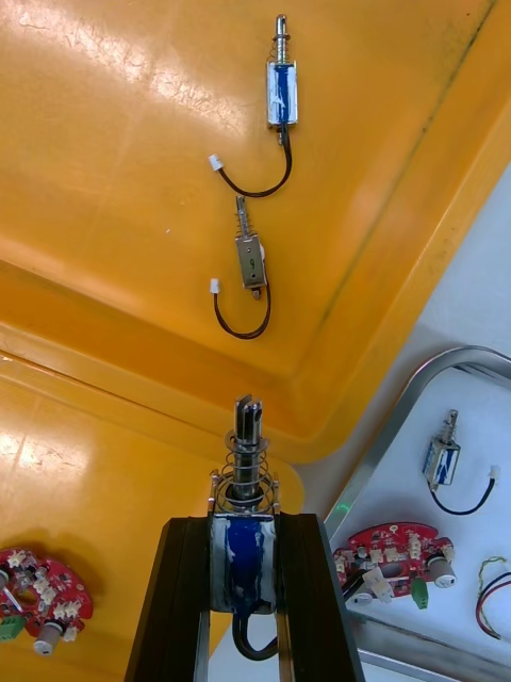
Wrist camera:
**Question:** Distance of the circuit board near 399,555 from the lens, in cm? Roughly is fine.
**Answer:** Estimated at 31 cm.

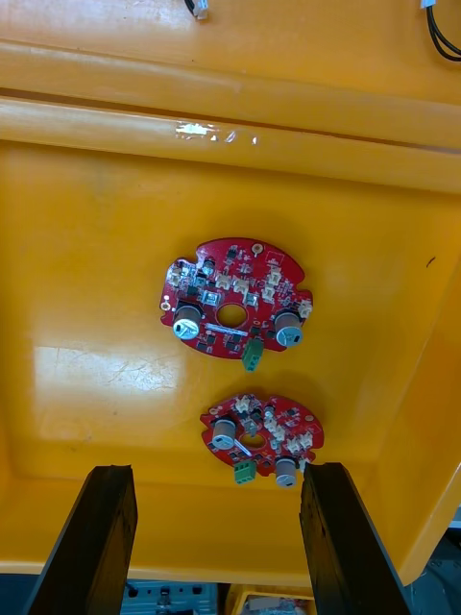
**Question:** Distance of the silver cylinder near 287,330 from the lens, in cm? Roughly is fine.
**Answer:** Estimated at 22 cm.

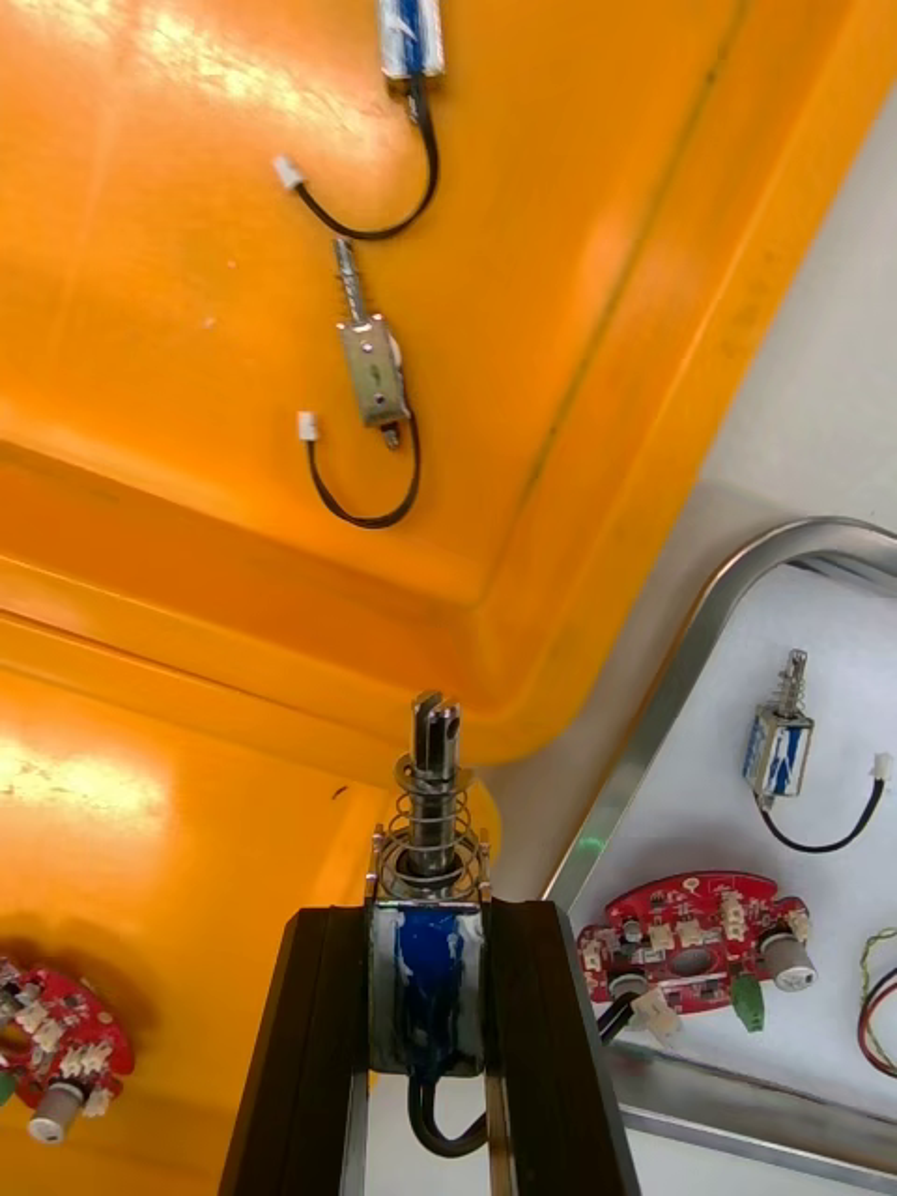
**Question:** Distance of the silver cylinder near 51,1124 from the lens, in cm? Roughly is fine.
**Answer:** Estimated at 29 cm.

